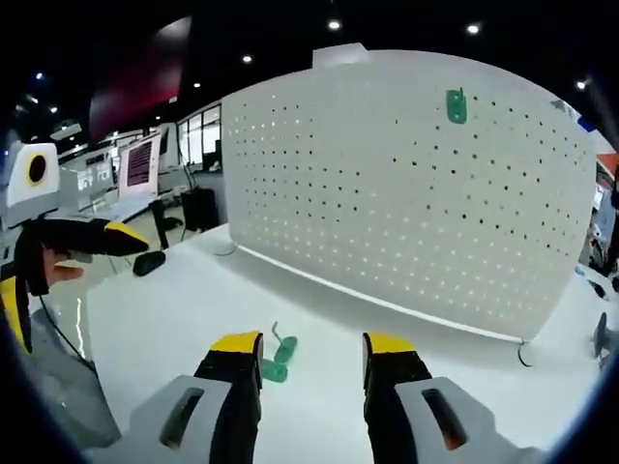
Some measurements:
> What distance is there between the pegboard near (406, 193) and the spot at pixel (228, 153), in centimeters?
36.5 cm
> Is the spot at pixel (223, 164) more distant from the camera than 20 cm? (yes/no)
Yes
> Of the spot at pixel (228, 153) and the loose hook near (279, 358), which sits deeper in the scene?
The spot at pixel (228, 153)
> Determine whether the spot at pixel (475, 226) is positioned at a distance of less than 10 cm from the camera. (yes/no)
No
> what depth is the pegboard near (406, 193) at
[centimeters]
23.9 cm
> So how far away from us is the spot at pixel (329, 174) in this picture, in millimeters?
289 mm
